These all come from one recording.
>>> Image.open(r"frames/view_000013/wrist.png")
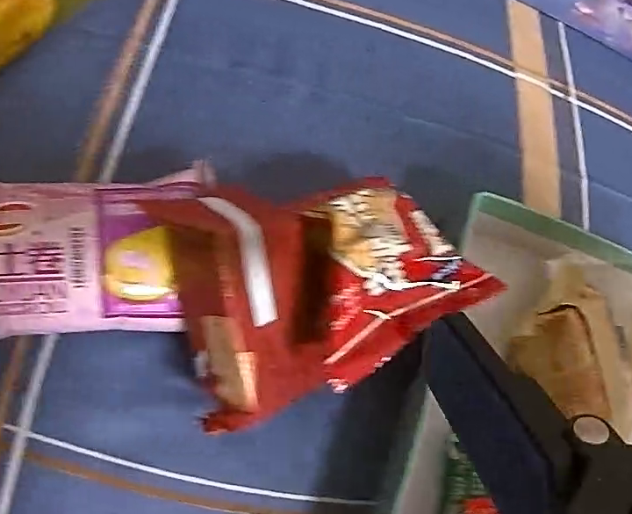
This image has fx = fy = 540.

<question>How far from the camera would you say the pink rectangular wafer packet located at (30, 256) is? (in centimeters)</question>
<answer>15.0</answer>
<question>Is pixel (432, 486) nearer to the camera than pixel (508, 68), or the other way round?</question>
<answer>pixel (432, 486)</answer>
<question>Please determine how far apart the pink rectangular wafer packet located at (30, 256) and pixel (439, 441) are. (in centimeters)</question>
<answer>16.9</answer>
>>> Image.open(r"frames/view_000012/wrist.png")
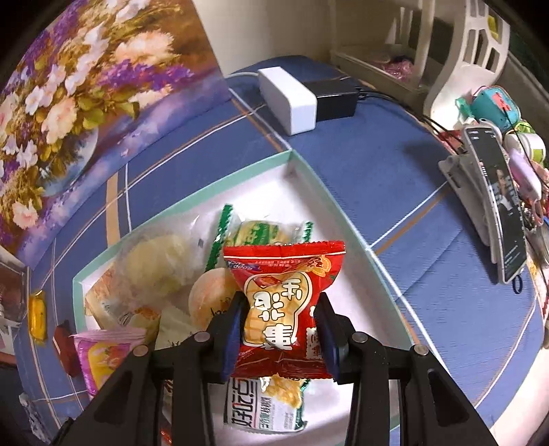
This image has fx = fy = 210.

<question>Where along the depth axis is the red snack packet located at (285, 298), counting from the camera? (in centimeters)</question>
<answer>9.9</answer>
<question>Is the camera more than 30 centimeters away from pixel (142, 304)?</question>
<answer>no</answer>
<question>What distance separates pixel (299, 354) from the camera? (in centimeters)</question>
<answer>9.0</answer>
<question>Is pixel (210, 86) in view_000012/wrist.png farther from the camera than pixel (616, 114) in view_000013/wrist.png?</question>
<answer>no</answer>
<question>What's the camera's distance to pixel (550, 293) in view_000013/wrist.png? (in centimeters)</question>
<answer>21.5</answer>
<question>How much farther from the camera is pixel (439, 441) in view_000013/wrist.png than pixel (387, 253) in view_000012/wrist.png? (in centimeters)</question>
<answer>5.2</answer>
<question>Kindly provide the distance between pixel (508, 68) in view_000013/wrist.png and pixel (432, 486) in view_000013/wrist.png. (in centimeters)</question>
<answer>22.0</answer>
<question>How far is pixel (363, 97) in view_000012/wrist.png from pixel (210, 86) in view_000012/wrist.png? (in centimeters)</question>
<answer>21.2</answer>
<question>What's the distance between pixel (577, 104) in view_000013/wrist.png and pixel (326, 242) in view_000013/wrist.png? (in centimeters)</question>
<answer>21.5</answer>
